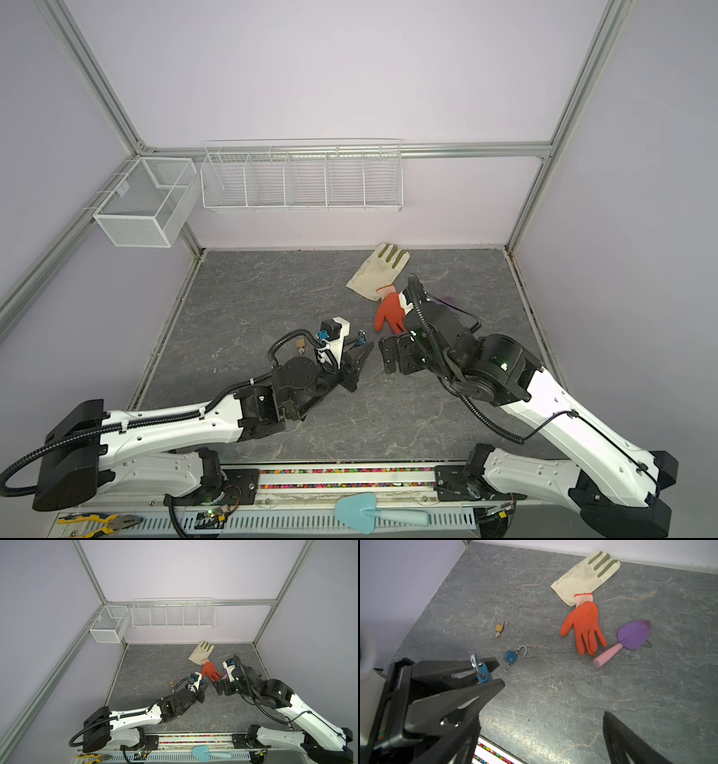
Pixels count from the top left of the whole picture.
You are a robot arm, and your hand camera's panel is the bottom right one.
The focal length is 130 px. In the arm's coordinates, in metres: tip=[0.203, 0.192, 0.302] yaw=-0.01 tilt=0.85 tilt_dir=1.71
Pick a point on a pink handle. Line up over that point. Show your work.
Pink handle: pixel (607, 655)
Going straight down, the gripper lands at: (556, 705)
Gap right in the picture ≈ 0.152 m
Gap up in the picture ≈ 0.123 m
Picture right, in the arm's axes = (cos(yaw), sin(yaw)) = (cos(-0.01), sin(-0.01)) = (1.000, -0.010)
Picture up, in the arm's axes = (-sin(yaw), cos(yaw)) = (0.010, 1.000)
Move = gap right * picture right + gap up * picture up = 0.152 * (1.000, -0.010) + 0.123 * (0.010, 1.000) = (0.153, 0.121) m
New position = tip + move = (0.203, 0.192) + (0.153, 0.121) = (0.356, 0.313) m
Distance to move = sqrt(0.153^2 + 0.121^2) = 0.195 m
Already lined up (within 0.02 m)? 0.195 >= 0.02, so no
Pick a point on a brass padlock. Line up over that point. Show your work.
Brass padlock: pixel (499, 628)
Going straight down, the gripper lands at: (556, 705)
Gap right in the picture ≈ -0.197 m
Gap up in the picture ≈ 0.246 m
Picture right, in the arm's axes = (cos(yaw), sin(yaw)) = (cos(-0.01), sin(-0.01)) = (1.000, -0.010)
Picture up, in the arm's axes = (-sin(yaw), cos(yaw)) = (0.010, 1.000)
Move = gap right * picture right + gap up * picture up = -0.197 * (1.000, -0.010) + 0.246 * (0.010, 1.000) = (-0.195, 0.248) m
New position = tip + move = (0.203, 0.192) + (-0.195, 0.248) = (0.008, 0.440) m
Distance to move = sqrt((-0.195)^2 + 0.248^2) = 0.315 m
Already lined up (within 0.02 m)? 0.315 >= 0.02, so no
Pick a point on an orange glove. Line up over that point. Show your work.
Orange glove: pixel (585, 623)
Going straight down, the gripper lands at: (556, 705)
Gap right in the picture ≈ 0.104 m
Gap up in the picture ≈ 0.229 m
Picture right, in the arm's axes = (cos(yaw), sin(yaw)) = (cos(-0.01), sin(-0.01)) = (1.000, -0.010)
Picture up, in the arm's axes = (-sin(yaw), cos(yaw)) = (0.010, 1.000)
Move = gap right * picture right + gap up * picture up = 0.104 * (1.000, -0.010) + 0.229 * (0.010, 1.000) = (0.106, 0.228) m
New position = tip + move = (0.203, 0.192) + (0.106, 0.228) = (0.309, 0.420) m
Distance to move = sqrt(0.106^2 + 0.228^2) = 0.251 m
Already lined up (within 0.02 m)? 0.251 >= 0.02, so no
